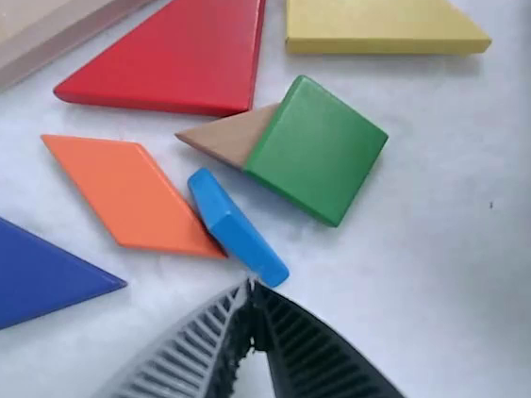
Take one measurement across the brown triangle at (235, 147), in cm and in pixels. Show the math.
True size: about 1.8 cm
Edge pixels: (227, 117), (242, 168)
Size in the image = sqrt((242 - 227)^2 + (168 - 117)^2) = 53 px
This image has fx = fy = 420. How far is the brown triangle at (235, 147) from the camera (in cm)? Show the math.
Distance = focal length * true size / size in the image = 420 * 1.8 / 53 = 14.3 cm
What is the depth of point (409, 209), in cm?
14.2
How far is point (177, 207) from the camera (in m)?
0.137
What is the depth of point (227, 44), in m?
0.146
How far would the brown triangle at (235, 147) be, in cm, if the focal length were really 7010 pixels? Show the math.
Distance = focal length * true size / size in the image = 7010 * 1.8 / 53 = 238.1 cm
